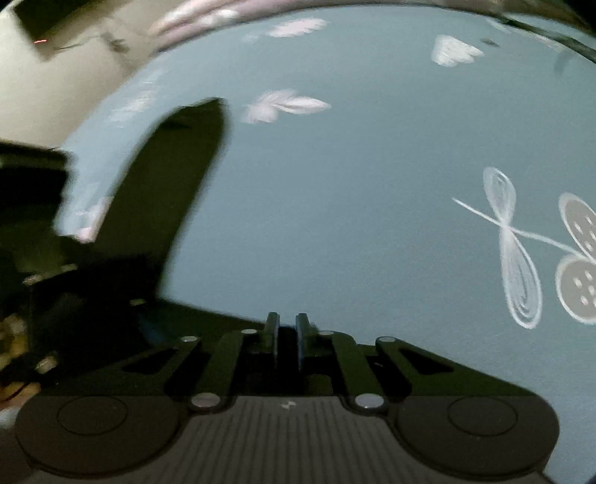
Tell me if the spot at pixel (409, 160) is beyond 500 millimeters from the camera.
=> No.
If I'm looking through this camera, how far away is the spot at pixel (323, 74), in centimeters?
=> 31.3
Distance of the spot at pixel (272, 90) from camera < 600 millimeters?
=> Yes.
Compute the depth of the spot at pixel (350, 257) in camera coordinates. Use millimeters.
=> 184
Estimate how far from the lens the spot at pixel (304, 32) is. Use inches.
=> 17.2
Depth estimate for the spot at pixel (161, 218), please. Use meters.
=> 0.276
